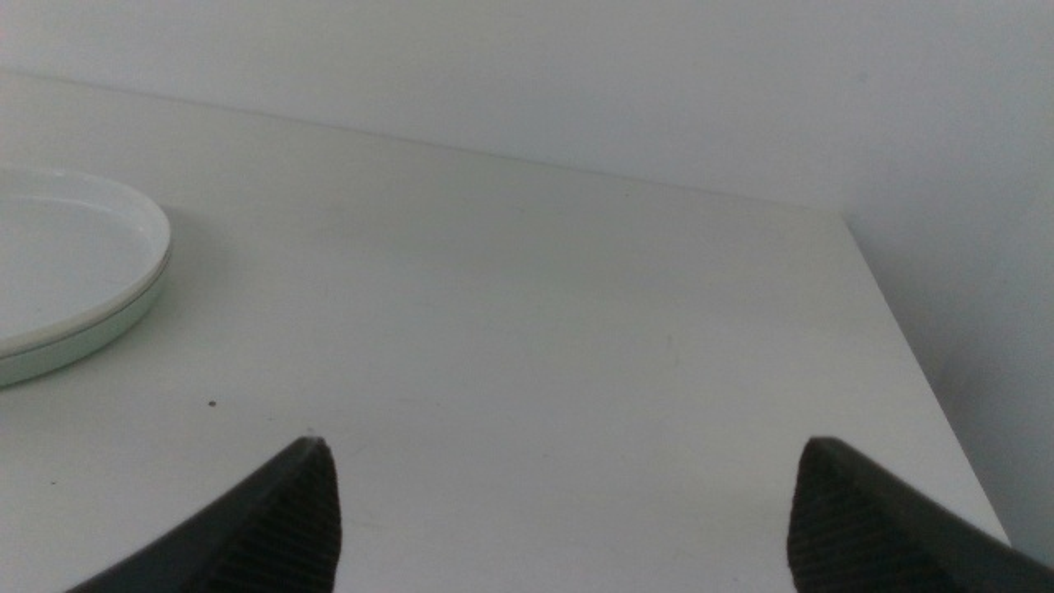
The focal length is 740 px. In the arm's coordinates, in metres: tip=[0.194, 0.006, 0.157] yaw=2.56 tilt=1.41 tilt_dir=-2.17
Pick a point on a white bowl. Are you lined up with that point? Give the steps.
White bowl: pixel (66, 247)
Where the gripper would land if lowered straight down: below the image
Gap right in the image ~ -0.252 m
Gap up in the image ~ 0.288 m
Image right, in the arm's axes = (cos(yaw), sin(yaw)) = (cos(2.56), sin(2.56)) = (-0.836, 0.549)
Image up, in the arm's axes = (-sin(yaw), cos(yaw)) = (-0.549, -0.836)
Move = gap right * image right + gap up * image up = -0.252 * (-0.836, 0.549) + 0.288 * (-0.549, -0.836) = (0.053, -0.379) m
New position = tip + move = (0.194, 0.006) + (0.053, -0.379) = (0.247, -0.373) m
Length of the move = sqrt(0.053**2 + (-0.379)**2) = 0.383 m
Lined up (within 0.02 m)? 0.383 >= 0.02, so no
